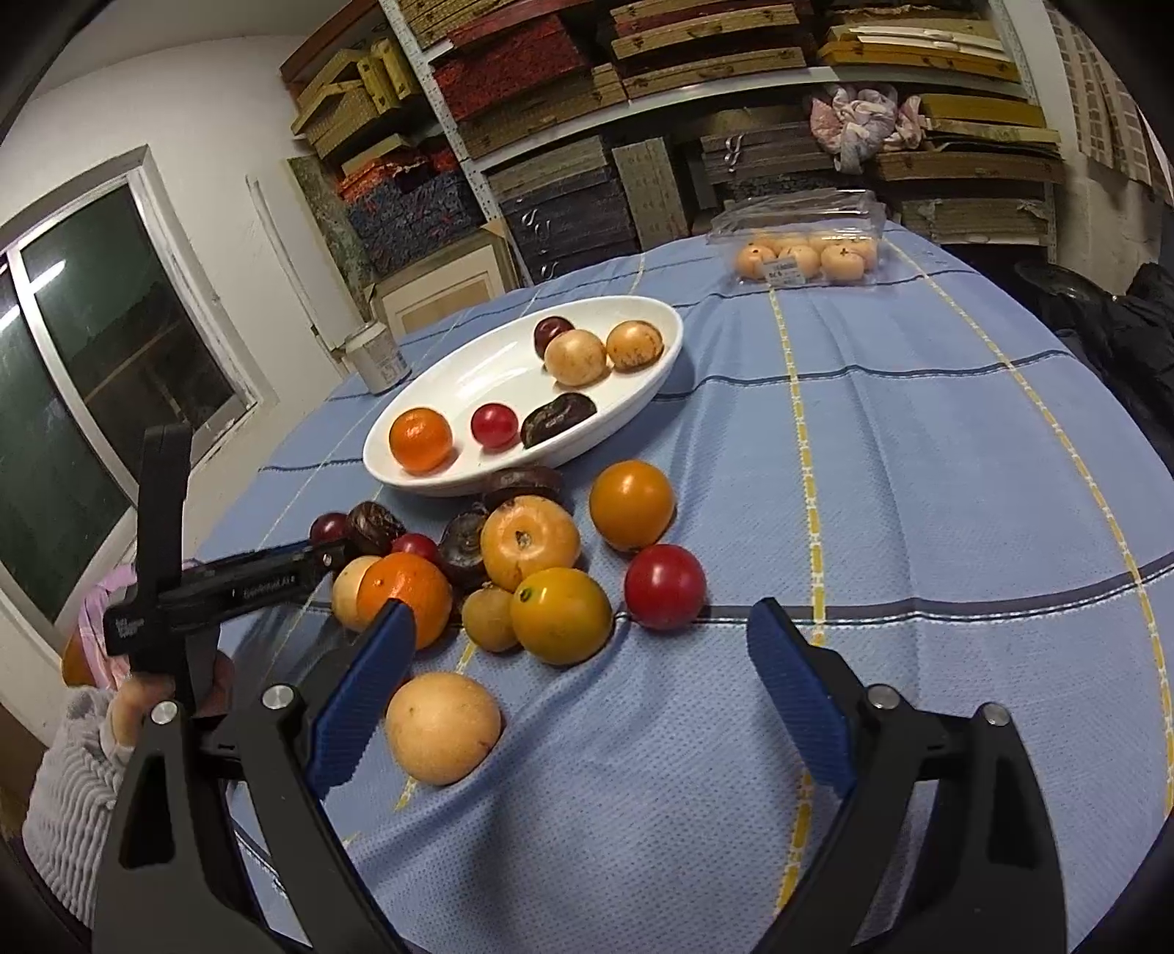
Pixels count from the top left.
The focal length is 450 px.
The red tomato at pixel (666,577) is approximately 29 mm in width.
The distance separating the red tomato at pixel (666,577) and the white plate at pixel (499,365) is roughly 318 mm.
